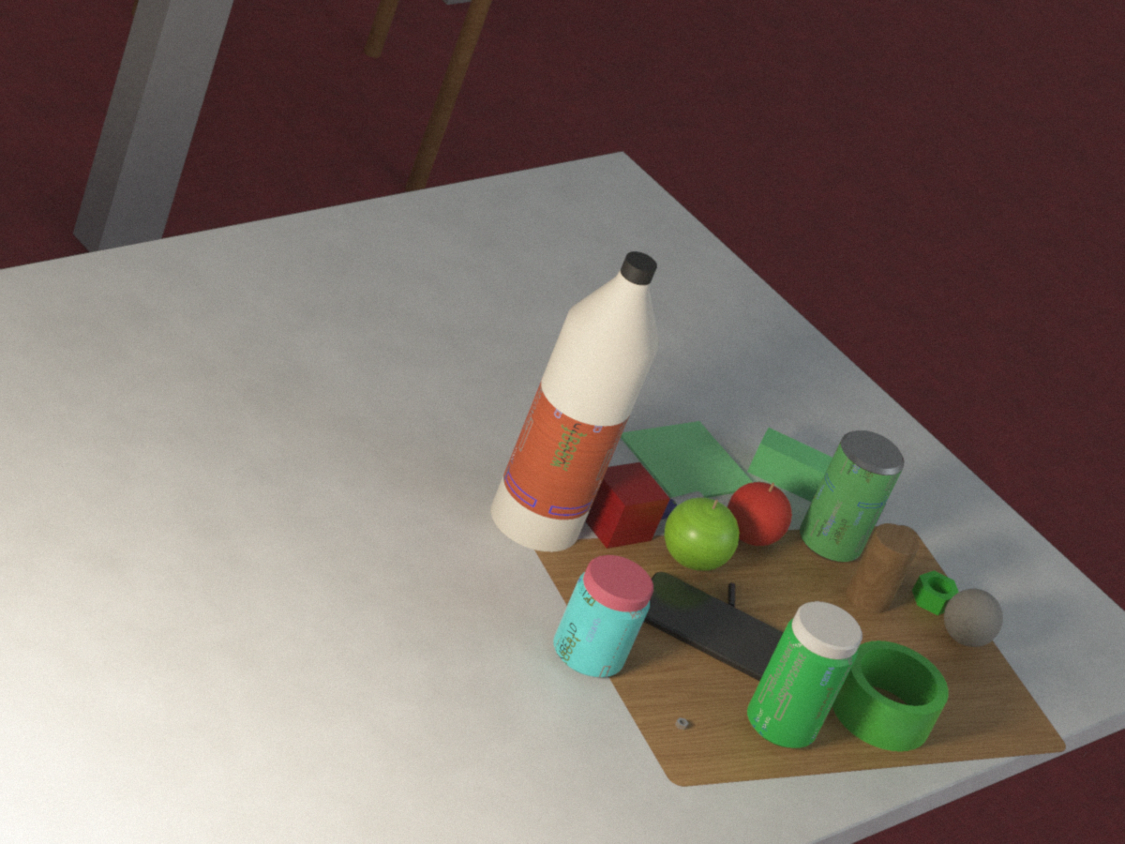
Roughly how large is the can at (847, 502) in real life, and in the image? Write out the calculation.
Real span ~ 13.3 cm
Edges: (822, 557), (880, 435)
Span in pixels = sqrt((880 - 822)**2 + (557 - 435)**2) = 135 px
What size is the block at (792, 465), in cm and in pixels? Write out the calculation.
Real span ~ 7.0 cm
Edges: (758, 449), (821, 479)
Span in pixels = sqrt((821 - 758)**2 + (479 - 449)**2) = 70 px
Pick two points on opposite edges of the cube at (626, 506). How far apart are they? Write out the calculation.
Real span ~ 6.8 cm
Edges: (596, 493), (659, 521)
Span in pixels = sqrt((659 - 596)**2 + (521 - 493)**2) = 69 px
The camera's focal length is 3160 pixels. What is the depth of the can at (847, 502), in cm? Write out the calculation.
Distance = focal length * real span / span in pixels = 3160 * 13.3 / 135 = 311.3 cm
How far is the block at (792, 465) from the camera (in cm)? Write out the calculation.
Distance = focal length * real span / span in pixels = 3160 * 7.0 / 70 = 316.0 cm
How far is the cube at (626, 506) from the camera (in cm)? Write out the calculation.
Distance = focal length * real span / span in pixels = 3160 * 6.8 / 69 = 311.4 cm
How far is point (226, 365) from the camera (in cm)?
304.6
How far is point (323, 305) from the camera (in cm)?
317.8
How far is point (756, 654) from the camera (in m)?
2.943
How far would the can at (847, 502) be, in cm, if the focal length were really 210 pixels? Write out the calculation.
Distance = focal length * real span / span in pixels = 210 * 13.3 / 135 = 20.7 cm
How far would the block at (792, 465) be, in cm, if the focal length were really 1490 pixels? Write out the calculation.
Distance = focal length * real span / span in pixels = 1490 * 7.0 / 70 = 149.0 cm
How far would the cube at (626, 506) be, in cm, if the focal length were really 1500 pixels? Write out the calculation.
Distance = focal length * real span / span in pixels = 1500 * 6.8 / 69 = 147.8 cm
